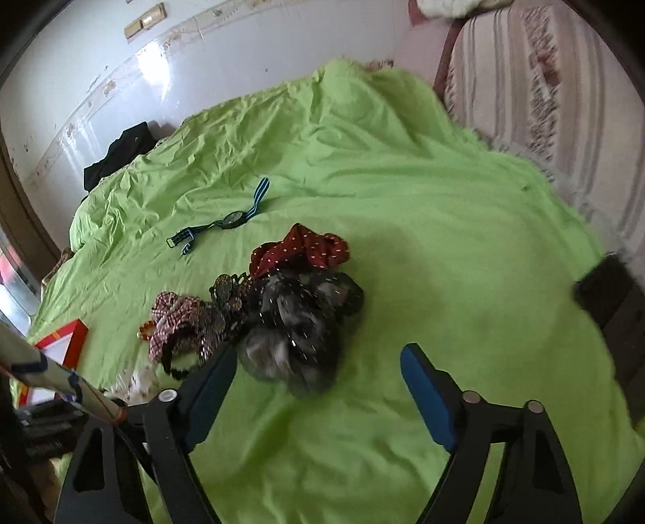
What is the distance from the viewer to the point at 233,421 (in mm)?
163

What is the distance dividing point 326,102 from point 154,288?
1.362 ft

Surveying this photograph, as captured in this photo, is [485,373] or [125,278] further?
[125,278]

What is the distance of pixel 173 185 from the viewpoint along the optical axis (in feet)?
1.43

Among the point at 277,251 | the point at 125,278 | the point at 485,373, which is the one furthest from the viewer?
the point at 125,278

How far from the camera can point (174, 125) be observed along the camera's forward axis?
0.61 meters

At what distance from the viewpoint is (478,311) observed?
0.531 feet

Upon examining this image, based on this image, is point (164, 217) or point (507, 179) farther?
point (164, 217)

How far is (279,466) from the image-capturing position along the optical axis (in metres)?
0.13

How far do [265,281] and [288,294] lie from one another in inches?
1.56

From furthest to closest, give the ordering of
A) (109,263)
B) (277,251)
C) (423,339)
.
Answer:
(109,263) > (277,251) > (423,339)

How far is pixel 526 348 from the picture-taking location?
12.7 cm

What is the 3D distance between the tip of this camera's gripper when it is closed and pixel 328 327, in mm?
16

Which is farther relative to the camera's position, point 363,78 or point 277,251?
point 363,78

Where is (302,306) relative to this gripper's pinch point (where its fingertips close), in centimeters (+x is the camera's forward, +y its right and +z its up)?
(1.9, -1.0, 2.0)

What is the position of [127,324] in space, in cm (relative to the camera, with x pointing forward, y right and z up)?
(27.3, -27.1, -6.5)

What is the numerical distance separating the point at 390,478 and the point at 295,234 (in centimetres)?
19.1

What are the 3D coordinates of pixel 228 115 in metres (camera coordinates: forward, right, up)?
(0.415, -0.188, 0.344)

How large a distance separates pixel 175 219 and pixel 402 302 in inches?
17.74

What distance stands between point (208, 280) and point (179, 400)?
0.821 ft

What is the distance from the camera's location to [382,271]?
0.22 metres

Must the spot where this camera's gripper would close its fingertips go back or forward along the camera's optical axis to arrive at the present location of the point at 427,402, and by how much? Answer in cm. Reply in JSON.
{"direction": "back", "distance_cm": 5.0}

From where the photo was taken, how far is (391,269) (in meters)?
0.22

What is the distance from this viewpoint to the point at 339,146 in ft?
1.09

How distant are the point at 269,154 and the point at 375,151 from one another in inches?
8.05

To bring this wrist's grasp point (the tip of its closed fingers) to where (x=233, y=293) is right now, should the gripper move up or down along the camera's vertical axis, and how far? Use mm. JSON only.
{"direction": "up", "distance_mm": 25}

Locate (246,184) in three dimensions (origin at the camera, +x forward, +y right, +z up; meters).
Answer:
(0.435, -0.135, 0.179)
